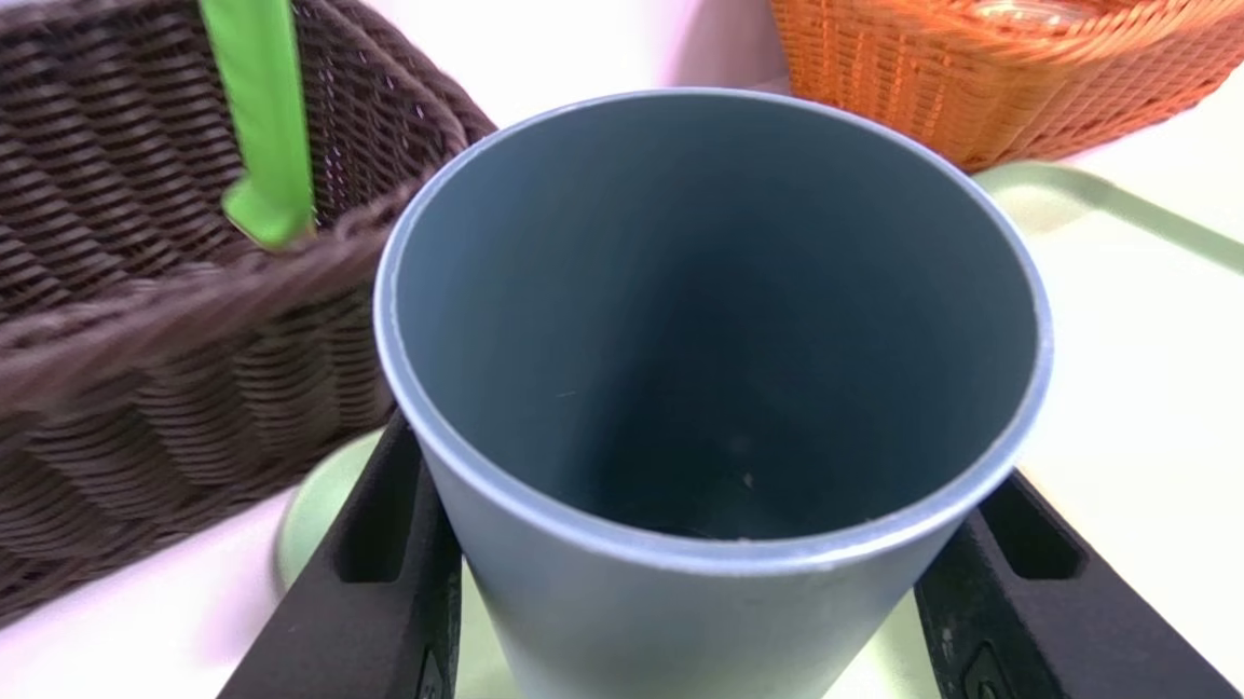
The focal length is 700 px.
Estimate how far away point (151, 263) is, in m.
0.285
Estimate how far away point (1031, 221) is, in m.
0.322
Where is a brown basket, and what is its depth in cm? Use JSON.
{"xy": [997, 90], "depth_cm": 28.1}
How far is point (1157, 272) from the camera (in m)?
0.294
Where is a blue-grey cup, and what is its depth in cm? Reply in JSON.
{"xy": [714, 332], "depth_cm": 12.6}
